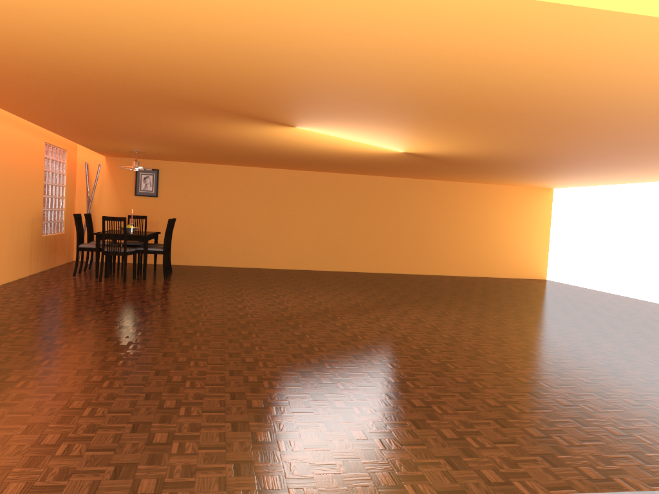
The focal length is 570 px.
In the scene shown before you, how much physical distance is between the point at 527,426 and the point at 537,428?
4cm

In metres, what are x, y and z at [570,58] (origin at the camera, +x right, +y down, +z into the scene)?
(1.08, -0.84, 2.55)

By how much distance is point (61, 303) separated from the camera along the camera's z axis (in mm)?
5289

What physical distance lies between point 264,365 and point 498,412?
1425 mm

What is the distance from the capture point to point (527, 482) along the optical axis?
6.99ft

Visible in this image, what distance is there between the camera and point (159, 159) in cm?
916

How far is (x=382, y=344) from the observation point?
4352mm

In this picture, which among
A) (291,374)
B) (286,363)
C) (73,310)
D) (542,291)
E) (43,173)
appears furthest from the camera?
(542,291)

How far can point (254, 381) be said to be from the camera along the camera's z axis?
3215 mm

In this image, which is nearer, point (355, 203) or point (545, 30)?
point (545, 30)

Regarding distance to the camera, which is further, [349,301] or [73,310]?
[349,301]

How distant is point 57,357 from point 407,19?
2.80 meters

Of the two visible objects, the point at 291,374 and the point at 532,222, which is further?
the point at 532,222

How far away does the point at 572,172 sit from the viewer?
7544 mm

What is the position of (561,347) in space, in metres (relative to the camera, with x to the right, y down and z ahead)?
(1.88, 0.81, 4.61)

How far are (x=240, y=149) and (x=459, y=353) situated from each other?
4.04 metres

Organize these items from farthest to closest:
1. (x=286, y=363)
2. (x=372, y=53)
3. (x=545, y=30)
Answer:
(x=286, y=363), (x=372, y=53), (x=545, y=30)

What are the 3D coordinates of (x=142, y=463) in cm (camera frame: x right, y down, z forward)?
(-69, 80, 211)

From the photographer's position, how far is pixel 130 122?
5292 millimetres

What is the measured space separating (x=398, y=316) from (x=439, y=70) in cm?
320

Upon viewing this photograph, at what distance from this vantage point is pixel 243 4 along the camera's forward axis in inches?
83.4

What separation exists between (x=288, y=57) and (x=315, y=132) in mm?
2479

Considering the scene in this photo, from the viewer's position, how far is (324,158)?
298 inches
